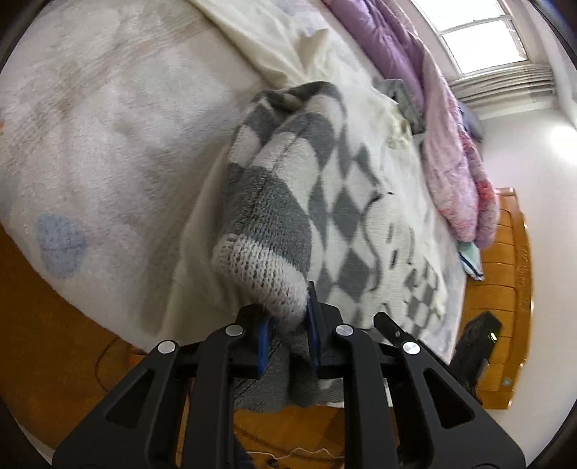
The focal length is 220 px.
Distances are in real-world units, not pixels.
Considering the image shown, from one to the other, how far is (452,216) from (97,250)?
1005 millimetres

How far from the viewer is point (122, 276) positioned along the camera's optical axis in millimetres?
150

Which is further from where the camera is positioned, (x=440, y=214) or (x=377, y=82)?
(x=440, y=214)

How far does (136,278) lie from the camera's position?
0.518ft

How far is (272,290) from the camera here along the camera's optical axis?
0.277 ft

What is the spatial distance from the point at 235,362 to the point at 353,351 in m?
0.040

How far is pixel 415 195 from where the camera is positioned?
0.478 metres

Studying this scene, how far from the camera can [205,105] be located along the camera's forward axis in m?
0.202

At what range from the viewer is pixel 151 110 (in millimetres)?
166

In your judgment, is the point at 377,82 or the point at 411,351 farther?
the point at 377,82

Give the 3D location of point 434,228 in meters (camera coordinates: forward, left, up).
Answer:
(0.635, -0.494, 0.017)

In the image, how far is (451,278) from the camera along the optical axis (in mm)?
801

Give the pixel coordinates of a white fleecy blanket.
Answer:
(90, 126)

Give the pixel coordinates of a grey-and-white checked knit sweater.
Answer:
[346, 202]

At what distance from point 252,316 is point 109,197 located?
0.544ft

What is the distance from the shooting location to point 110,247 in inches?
5.71

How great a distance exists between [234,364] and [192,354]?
0.018m

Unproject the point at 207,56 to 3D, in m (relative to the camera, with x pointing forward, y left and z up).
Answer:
(0.199, 0.101, 0.222)

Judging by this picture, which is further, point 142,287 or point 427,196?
point 427,196
